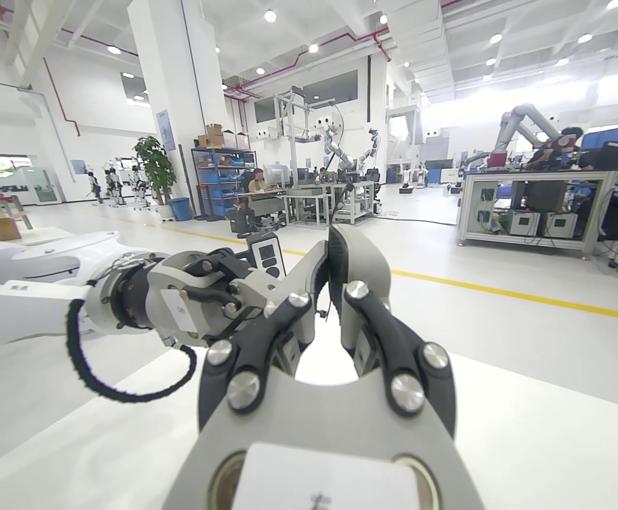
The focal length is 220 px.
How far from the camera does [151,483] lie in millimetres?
259

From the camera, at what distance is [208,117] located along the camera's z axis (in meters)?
4.04

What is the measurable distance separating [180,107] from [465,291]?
5.06 meters

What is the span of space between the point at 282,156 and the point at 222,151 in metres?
2.36

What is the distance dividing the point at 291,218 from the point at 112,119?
603.0cm

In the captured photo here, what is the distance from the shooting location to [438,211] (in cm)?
462.3

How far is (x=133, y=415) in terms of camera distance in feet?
1.12

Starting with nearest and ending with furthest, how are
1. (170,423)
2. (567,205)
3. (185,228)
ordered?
(170,423), (567,205), (185,228)

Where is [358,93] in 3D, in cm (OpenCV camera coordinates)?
(85.8, -409.2, 606.5)

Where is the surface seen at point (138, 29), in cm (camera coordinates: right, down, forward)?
(-312.3, -346.2, 353.9)

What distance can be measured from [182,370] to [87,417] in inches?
5.13

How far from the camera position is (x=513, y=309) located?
160.3cm

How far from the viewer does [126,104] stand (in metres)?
5.96

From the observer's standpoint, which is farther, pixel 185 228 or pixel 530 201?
pixel 185 228

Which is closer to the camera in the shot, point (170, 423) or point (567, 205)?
point (170, 423)

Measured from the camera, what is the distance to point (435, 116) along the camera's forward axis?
20.917 ft

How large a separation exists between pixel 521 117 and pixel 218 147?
4.56 m

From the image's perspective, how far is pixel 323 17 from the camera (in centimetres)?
432.3

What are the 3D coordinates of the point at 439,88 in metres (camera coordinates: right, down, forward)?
(3.169, -4.279, 6.117)

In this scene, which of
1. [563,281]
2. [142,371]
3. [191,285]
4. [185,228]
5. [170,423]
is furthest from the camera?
[185,228]

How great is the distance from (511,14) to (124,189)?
9.66 meters

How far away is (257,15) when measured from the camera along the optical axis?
14.108 feet

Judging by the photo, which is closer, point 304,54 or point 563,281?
point 563,281
